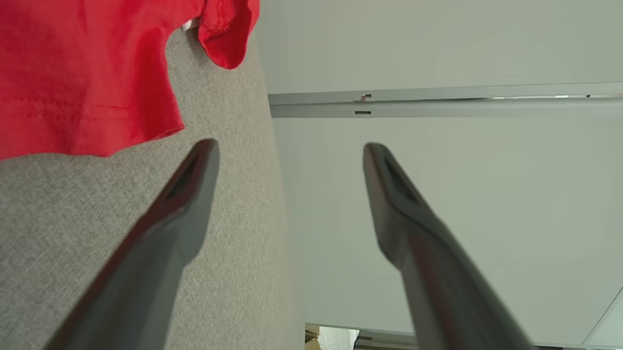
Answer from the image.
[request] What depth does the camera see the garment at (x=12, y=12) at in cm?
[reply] 8.4 centimeters
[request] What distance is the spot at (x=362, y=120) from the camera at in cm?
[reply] 75.4 centimeters
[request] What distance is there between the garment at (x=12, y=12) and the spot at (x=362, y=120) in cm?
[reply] 69.8 centimeters
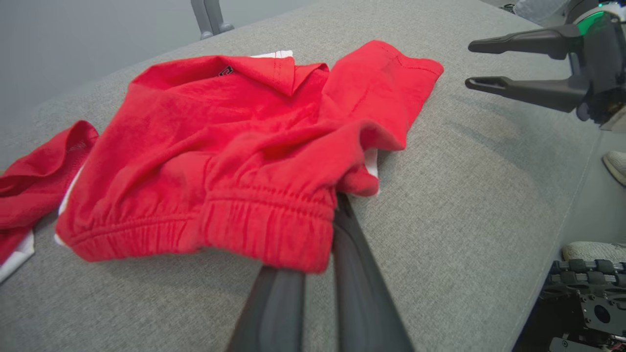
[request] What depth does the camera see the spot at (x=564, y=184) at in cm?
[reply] 21.2 centimeters
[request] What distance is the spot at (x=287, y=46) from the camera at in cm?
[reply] 28.9 centimeters
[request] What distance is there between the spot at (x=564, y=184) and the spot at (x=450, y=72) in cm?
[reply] 15.9 centimeters
